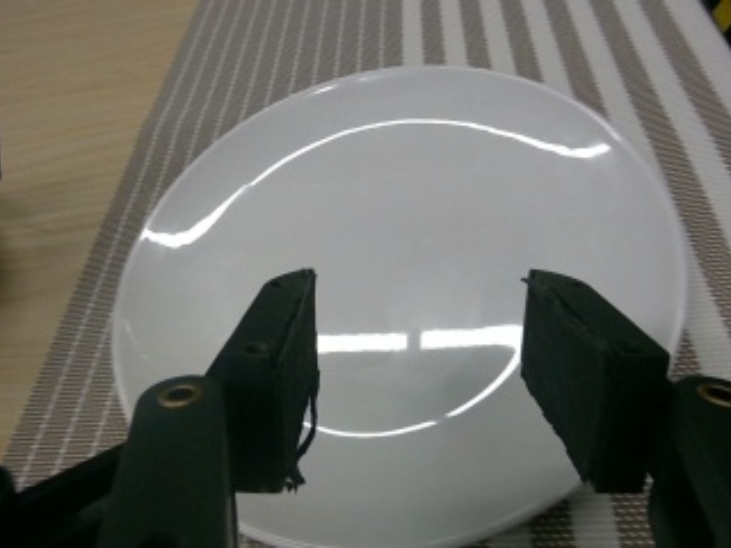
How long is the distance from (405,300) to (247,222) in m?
0.09

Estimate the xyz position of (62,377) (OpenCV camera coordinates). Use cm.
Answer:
(-12.1, 4.2, 20.1)

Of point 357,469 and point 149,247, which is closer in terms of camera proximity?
point 357,469

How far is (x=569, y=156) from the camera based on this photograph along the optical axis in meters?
0.20

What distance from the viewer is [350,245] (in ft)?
0.67

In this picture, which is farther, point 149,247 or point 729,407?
point 149,247

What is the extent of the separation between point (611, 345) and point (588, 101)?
0.618 ft

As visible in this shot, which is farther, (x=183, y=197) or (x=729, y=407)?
(x=183, y=197)

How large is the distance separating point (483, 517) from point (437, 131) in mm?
164

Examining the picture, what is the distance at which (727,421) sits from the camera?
0.194ft

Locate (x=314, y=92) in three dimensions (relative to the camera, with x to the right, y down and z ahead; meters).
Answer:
(-0.024, -0.087, 0.238)

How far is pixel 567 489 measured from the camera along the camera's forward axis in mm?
127

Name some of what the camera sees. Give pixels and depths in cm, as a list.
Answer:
- white plate [410,195]: 21.2 cm

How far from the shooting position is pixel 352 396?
16.8 cm

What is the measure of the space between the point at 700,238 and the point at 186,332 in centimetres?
19.4

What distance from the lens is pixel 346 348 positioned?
0.18 m

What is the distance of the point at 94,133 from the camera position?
297 millimetres

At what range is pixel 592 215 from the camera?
0.19 meters
